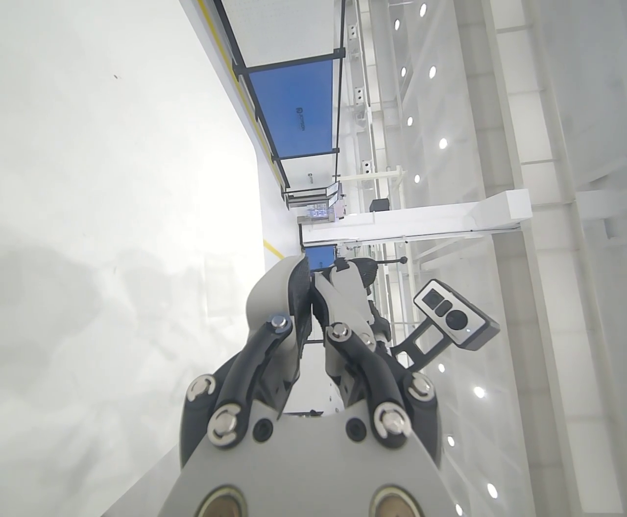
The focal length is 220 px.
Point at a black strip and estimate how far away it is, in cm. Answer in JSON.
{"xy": [340, 53], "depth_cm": 149.9}
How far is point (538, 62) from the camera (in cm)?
298.2
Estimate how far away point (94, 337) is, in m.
0.165
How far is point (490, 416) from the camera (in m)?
3.200
